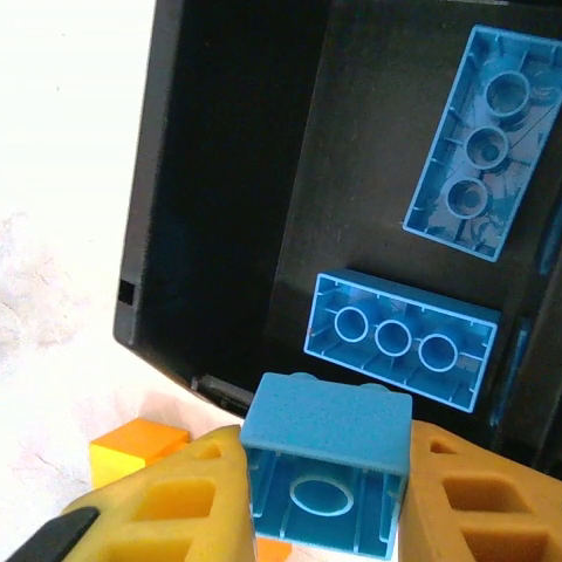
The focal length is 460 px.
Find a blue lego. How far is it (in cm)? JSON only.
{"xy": [514, 76], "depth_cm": 13.2}
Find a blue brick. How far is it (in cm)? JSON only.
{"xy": [417, 340], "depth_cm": 16.1}
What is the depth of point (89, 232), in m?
0.253
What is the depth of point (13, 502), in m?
0.325
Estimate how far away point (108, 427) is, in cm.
26.9
